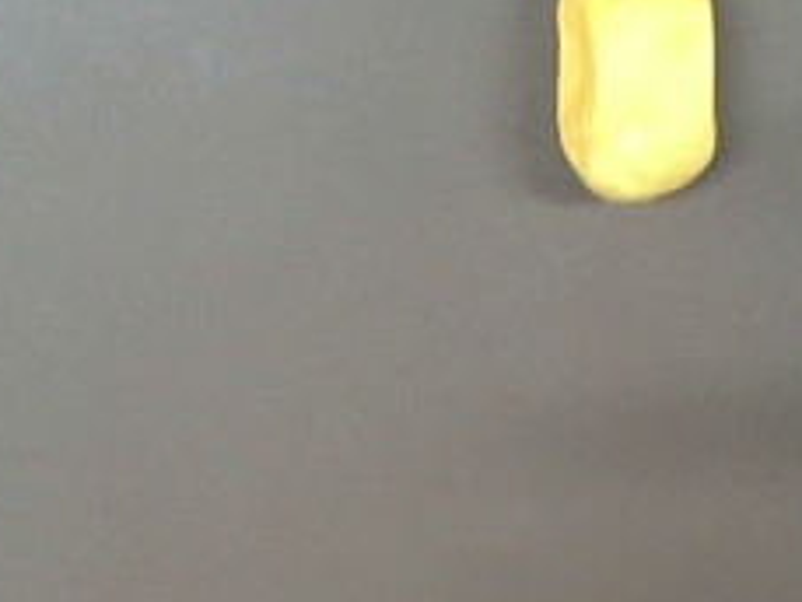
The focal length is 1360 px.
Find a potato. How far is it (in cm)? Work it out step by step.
Pixel: (635, 75)
Opposite edges: (558, 70), (716, 70)
Size in pixels = 716 - 558 = 158 px
Actual size: about 5.5 cm
Distance from the camera = focal length * actual size / size in pixels = 1360 * 5.5 / 158 = 47.3 cm
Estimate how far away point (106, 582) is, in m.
0.585
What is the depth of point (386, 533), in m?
0.571
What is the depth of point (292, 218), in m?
0.528
